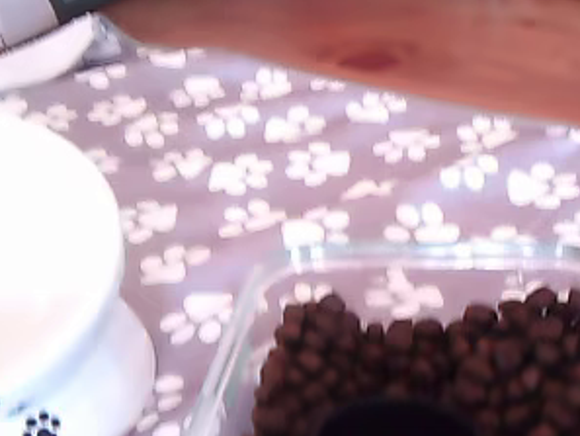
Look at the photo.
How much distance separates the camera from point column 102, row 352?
Depth: 31.2 cm.
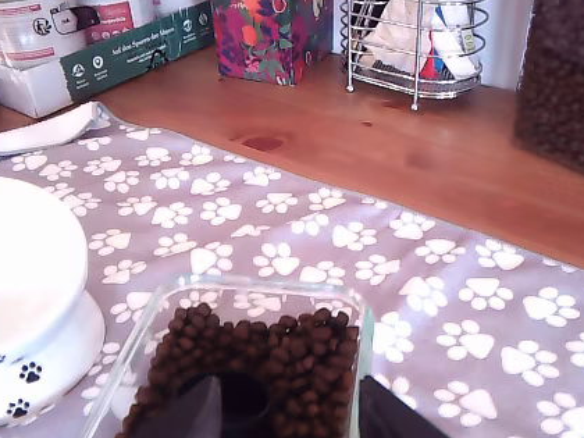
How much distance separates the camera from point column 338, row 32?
Depth: 77.9 cm.
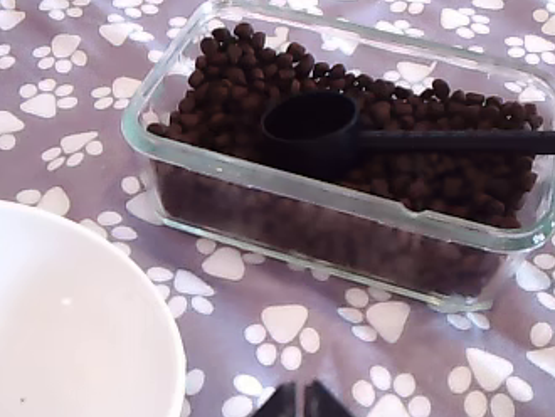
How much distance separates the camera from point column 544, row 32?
Depth: 49.9 cm.
